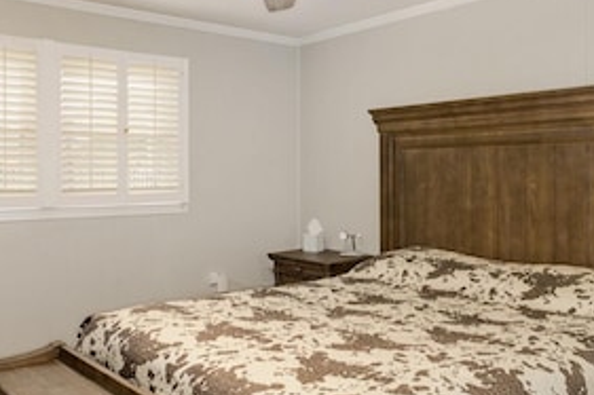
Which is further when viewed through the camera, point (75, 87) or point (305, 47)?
point (305, 47)

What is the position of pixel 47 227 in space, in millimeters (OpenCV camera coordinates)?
(-1577, 185, 4298)

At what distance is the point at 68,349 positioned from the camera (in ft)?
10.2

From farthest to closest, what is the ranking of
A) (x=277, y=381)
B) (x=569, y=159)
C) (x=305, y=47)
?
(x=305, y=47), (x=569, y=159), (x=277, y=381)

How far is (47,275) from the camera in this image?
430cm

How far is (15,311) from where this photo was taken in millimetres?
4190

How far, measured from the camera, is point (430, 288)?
3605 mm

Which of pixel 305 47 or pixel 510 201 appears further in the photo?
pixel 305 47

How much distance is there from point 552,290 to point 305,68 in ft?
9.86

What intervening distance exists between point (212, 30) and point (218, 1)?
670 mm

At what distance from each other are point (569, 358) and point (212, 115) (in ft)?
10.9

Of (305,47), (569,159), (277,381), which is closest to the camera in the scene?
(277,381)

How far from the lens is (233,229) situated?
202 inches

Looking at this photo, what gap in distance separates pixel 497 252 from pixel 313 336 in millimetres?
1664

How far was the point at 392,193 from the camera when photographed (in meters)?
4.51

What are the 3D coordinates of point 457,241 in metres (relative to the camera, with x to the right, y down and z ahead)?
(1.01, 0.28, 4.06)

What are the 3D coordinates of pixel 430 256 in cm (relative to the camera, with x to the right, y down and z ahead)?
(81, 35, 391)

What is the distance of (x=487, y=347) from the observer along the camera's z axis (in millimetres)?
2408

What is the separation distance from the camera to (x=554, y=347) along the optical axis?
2402 millimetres

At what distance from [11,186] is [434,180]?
263 centimetres

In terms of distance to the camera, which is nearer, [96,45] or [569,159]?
[569,159]

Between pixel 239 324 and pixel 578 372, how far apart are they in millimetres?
1364

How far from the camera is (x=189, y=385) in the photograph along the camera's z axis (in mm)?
2308
